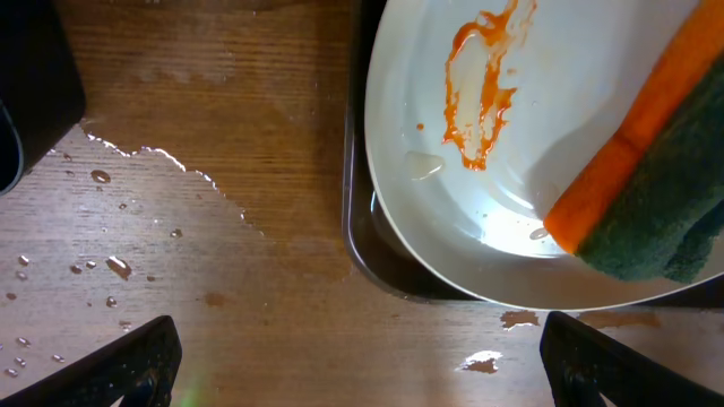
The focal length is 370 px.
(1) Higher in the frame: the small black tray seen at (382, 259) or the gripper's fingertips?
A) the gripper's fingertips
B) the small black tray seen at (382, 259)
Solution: B) the small black tray seen at (382, 259)
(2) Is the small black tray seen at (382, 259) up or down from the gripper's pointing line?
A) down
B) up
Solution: A) down
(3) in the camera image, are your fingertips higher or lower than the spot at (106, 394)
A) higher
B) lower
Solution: A) higher
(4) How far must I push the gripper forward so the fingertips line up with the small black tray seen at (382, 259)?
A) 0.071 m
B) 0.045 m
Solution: A) 0.071 m
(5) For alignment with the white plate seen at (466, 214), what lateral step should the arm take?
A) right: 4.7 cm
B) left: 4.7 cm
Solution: A) right: 4.7 cm
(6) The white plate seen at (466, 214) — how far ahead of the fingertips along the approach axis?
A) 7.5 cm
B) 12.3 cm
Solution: A) 7.5 cm
